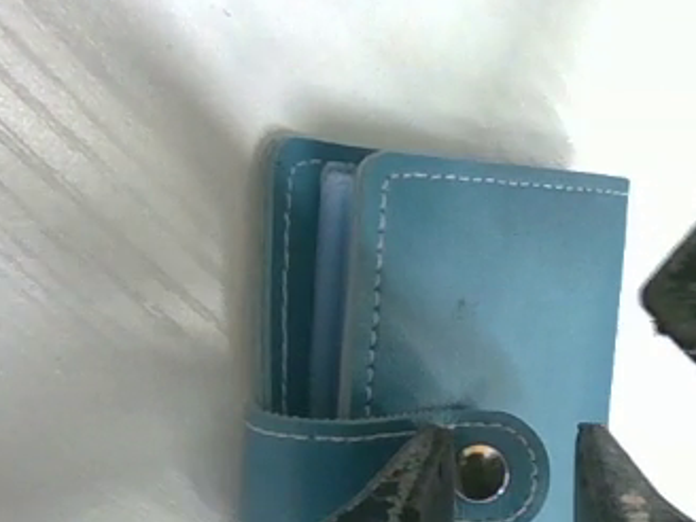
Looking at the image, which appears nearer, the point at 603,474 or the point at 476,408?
the point at 603,474

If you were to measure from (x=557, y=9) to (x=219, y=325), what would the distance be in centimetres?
9.4

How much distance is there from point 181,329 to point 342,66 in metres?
0.050

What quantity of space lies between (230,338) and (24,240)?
3.3 cm

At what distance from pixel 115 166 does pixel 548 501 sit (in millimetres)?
93

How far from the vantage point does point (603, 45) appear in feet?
0.631

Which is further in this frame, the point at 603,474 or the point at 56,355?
the point at 56,355

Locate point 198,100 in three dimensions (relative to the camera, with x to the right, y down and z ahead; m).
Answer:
(-0.020, -0.023, 0.140)

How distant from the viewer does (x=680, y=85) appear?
21.0cm

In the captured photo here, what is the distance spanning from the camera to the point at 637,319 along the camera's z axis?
0.685 feet

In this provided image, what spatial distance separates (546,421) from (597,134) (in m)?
0.066

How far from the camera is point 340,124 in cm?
15.5

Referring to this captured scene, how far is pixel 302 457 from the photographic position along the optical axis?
0.450 ft

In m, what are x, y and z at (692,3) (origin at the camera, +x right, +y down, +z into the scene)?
(0.082, -0.061, 0.210)

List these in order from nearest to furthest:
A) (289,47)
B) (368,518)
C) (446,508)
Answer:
(368,518), (446,508), (289,47)

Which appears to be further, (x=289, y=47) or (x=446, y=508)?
(x=289, y=47)

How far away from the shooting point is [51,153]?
129mm

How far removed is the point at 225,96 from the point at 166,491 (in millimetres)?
59

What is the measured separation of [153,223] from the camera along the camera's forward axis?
138 mm

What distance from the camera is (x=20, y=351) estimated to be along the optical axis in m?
0.129

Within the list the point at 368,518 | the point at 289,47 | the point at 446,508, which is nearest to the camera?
the point at 368,518

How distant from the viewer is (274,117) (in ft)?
0.484

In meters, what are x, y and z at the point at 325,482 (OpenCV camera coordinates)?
(-0.003, 0.033, 0.137)
